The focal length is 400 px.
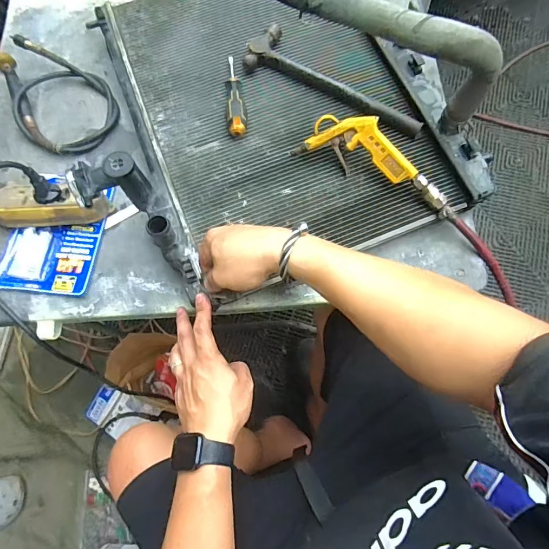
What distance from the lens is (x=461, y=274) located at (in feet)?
1.758

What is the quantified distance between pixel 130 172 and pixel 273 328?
75.2 centimetres

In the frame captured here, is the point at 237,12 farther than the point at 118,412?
No

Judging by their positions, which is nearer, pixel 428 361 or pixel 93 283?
pixel 428 361

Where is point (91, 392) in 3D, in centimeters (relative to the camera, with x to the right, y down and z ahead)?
(-51.4, 33.4, 113.7)

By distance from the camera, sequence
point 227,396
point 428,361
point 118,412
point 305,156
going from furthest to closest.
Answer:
point 118,412, point 305,156, point 227,396, point 428,361

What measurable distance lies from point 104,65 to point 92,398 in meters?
0.857

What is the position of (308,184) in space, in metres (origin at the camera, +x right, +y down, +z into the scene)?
(0.049, -0.128, 0.562)

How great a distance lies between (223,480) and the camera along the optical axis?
415mm

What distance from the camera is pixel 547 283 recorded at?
1.147 meters

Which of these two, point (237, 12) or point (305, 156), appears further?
point (237, 12)

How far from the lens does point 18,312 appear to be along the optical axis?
1.860 ft

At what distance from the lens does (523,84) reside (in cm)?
138.7

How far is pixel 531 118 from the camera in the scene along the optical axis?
134.6 centimetres

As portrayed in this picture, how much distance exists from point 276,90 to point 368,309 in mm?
416

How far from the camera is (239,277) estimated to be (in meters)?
0.417

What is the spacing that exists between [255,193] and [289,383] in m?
0.718

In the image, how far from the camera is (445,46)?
43.8 cm

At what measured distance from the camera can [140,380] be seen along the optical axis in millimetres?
1042

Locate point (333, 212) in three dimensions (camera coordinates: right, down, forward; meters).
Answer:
(0.083, -0.086, 0.545)

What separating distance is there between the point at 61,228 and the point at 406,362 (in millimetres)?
519

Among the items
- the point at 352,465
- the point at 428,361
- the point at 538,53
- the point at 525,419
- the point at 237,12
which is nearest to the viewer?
the point at 525,419

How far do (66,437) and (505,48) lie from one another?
2.103 m
